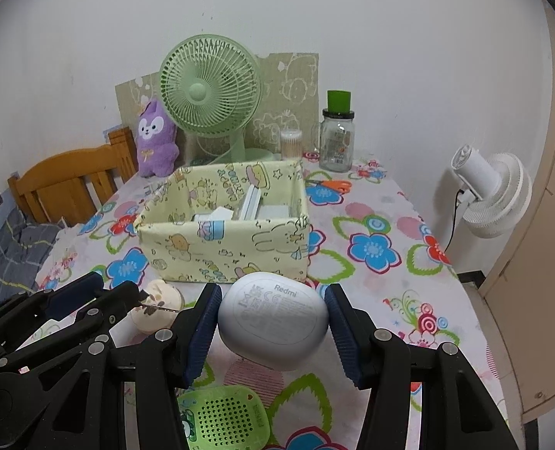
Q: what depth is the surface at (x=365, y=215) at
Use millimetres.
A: 393
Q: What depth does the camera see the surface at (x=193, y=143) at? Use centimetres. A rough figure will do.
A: 63
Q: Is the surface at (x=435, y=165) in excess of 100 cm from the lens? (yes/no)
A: No.
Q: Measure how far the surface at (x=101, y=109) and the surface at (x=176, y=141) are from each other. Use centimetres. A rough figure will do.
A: 31
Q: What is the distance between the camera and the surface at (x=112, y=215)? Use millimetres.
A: 442
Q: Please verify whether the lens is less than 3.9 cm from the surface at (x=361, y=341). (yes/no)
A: No.
